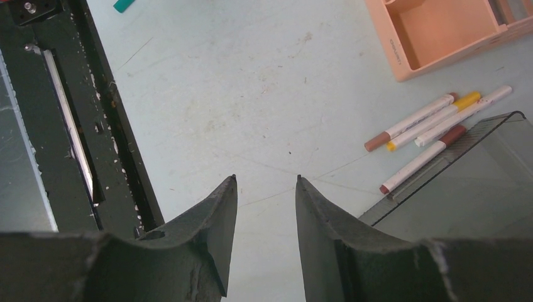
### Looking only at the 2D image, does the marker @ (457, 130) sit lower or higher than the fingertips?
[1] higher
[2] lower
[1] higher

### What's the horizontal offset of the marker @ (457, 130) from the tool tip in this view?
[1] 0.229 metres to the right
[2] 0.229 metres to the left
[1] 0.229 metres to the right

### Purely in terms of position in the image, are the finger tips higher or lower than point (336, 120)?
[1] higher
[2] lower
[2] lower

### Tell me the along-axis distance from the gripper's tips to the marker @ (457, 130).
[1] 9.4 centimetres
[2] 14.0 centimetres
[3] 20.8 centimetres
[2] 14.0 centimetres

